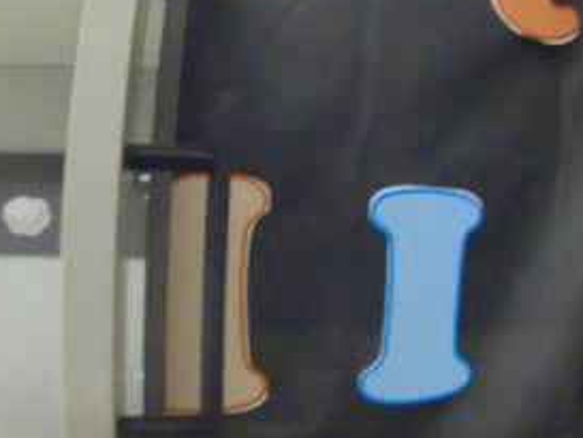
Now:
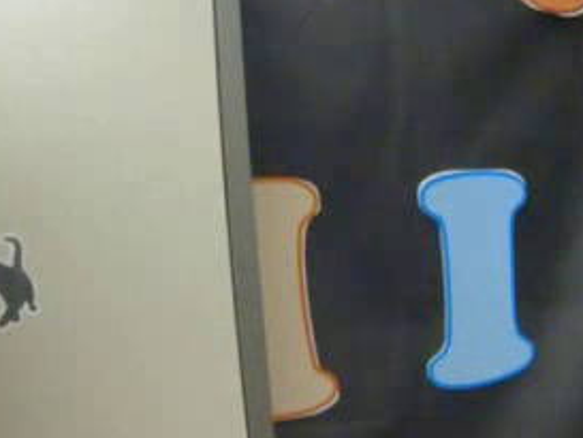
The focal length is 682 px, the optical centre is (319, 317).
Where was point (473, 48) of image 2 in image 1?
[448, 65]
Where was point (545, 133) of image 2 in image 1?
[510, 158]
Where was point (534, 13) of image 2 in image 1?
[517, 38]
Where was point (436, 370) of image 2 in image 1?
[368, 383]
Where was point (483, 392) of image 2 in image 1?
[415, 409]
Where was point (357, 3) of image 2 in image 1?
[337, 9]
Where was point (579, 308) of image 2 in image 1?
[524, 336]
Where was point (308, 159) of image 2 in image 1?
[265, 159]
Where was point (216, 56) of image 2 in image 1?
[164, 50]
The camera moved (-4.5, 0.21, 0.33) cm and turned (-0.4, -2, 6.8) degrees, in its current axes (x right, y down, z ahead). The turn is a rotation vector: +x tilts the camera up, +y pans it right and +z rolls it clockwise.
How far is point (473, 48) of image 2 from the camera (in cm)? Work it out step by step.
Same point in image 1: (448, 65)
Lens distortion: too large to triangulate
Estimated depth: about 79.1 cm
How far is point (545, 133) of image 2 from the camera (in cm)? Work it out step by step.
Same point in image 1: (510, 158)
Lens distortion: too large to triangulate
Estimated depth: about 82.6 cm
